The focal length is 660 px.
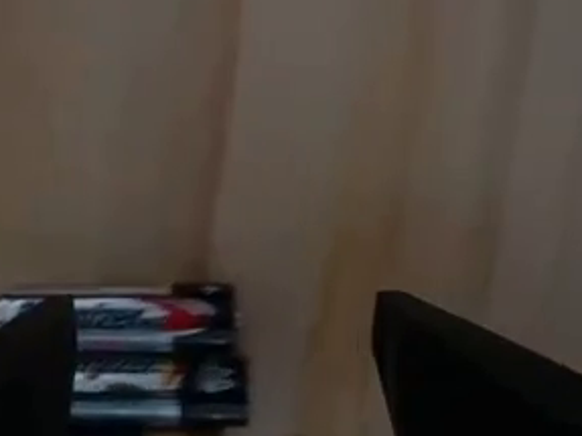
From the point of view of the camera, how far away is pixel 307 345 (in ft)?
0.459

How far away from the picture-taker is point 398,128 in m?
0.137

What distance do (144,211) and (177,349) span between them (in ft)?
0.097

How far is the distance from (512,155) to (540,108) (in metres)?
0.010

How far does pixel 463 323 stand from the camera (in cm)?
9.9

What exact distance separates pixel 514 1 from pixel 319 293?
68 millimetres

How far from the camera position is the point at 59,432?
0.298ft

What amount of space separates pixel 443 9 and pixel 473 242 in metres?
0.046

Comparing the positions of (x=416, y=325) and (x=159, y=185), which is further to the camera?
(x=159, y=185)

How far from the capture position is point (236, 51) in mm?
133

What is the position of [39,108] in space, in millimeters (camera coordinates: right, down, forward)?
(-53, -23, 132)

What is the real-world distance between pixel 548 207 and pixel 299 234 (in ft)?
0.160

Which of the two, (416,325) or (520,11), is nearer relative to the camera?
(416,325)

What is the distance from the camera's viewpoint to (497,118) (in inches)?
5.42

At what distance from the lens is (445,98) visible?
0.137 meters

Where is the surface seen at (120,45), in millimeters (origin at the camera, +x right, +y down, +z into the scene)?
(-35, -36, 131)

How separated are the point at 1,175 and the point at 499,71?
104 mm

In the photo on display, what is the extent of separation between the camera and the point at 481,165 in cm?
13.8

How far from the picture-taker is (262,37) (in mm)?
133

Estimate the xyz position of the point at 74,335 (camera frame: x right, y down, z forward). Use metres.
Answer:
(-0.034, 0.019, 0.099)
